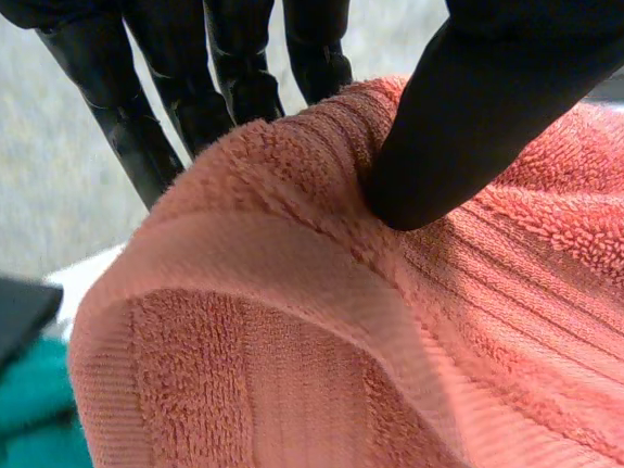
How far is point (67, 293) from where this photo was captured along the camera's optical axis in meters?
0.515

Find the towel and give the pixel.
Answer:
(331, 336)

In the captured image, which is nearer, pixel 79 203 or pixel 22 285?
pixel 22 285

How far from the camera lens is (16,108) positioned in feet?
1.727

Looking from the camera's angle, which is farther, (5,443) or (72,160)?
(72,160)

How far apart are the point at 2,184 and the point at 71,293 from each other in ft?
0.582

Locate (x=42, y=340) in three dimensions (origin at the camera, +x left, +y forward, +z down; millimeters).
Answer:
(231, 355, 91)

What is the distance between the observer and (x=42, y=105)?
53.8cm

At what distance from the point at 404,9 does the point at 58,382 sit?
743mm

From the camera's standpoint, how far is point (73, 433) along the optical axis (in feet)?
0.846

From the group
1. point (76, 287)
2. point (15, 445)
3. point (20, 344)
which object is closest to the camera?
point (15, 445)

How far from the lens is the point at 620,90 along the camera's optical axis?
1.865 ft

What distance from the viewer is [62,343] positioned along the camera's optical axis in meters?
0.347

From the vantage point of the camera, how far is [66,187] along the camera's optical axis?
0.576 metres

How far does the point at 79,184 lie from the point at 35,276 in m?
0.146

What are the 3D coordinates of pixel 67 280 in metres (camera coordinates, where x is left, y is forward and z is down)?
(0.325, 0.555, 0.062)

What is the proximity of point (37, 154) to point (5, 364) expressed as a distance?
1.117ft

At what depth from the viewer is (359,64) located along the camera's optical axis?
727 mm
